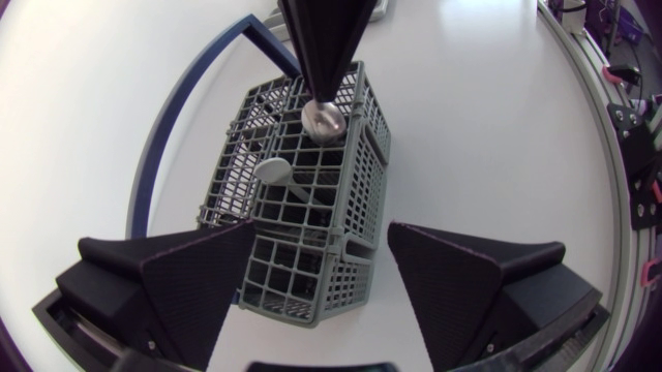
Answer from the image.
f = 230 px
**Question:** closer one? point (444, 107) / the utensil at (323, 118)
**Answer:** The utensil at (323, 118)

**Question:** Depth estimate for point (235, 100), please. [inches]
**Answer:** 20.5in

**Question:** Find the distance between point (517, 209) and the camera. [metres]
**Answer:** 0.179m

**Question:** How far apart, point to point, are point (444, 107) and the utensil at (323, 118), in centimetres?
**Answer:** 19.8cm

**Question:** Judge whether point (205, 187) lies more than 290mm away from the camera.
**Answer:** Yep

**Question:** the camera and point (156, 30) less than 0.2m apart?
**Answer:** Nope

